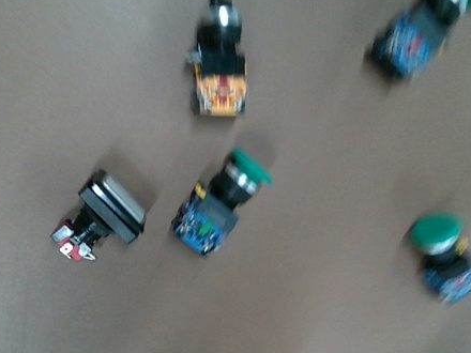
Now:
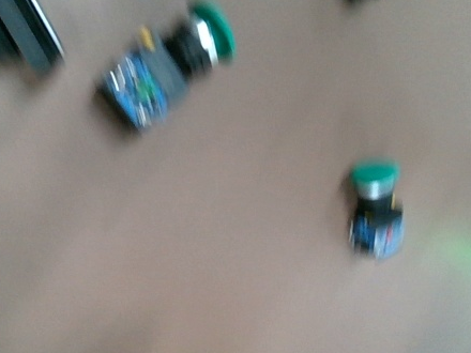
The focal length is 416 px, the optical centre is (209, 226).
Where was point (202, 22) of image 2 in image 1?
[237, 169]
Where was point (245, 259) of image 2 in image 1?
[317, 316]
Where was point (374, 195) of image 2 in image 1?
[436, 250]
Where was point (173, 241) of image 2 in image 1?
[251, 313]
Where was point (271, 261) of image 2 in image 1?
[342, 314]
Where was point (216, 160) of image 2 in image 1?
[277, 248]
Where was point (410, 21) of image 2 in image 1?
[465, 72]
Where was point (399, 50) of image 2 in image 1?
[456, 103]
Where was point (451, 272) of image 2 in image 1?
out of view
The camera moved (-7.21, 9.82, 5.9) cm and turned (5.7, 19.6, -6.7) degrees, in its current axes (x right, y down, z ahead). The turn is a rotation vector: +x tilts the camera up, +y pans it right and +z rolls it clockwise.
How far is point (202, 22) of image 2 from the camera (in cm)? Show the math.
Same point in image 1: (237, 169)
Lens distortion: small
Without the rotation = (237, 169) rotated by (-5.7, -19.6, 6.7) degrees = (97, 205)
Disparity in y = 205 - 22 = 183 px
Pixels from centre = 205 - 226 = -21 px
Depth = (focal length * move down - pixels from centre * move ahead) / disparity = (416 * 9.82 - (-21) * 5.9) / 183 = (4085.12 - (-123.9)) / 183 = 4209.02 / 183 = 23.0 cm
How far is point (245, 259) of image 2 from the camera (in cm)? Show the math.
Same point in image 1: (317, 316)
Lens distortion: small
Without the rotation = (317, 316) rotated by (-5.7, -19.6, 6.7) degrees = (160, 362)
Disparity in y = 362 - 259 = 103 px
Pixels from centre = 362 - 226 = 136 px
Depth = (focal length * move down - pixels from centre * move ahead) / disparity = (416 * 9.82 - 136 * 5.9) / 103 = (4085.12 - 802.4) / 103 = 3282.72 / 103 = 31.9 cm
